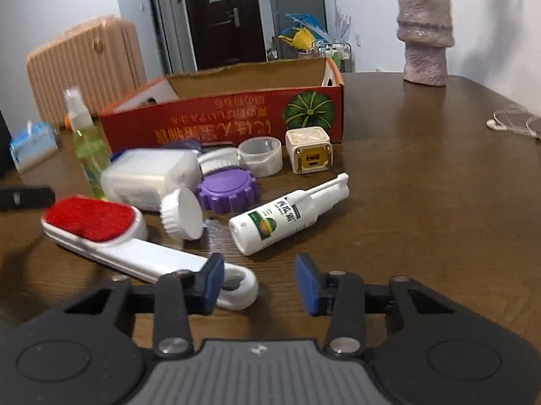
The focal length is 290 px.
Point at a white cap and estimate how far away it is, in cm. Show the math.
Pixel: (181, 215)
Endpoints: (179, 187), (182, 239)
Apparent size = √((182 - 179)² + (239 - 187)²) = 52 px
Actual size ≈ 3.8 cm
Depth = focal length × actual size / apparent size = 290 × 3.8 / 52 = 21.2 cm
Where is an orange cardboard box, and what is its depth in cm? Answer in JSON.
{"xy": [236, 103], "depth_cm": 32.2}
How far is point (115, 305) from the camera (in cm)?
6.9
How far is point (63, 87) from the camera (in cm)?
56.6
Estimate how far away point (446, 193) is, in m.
0.228
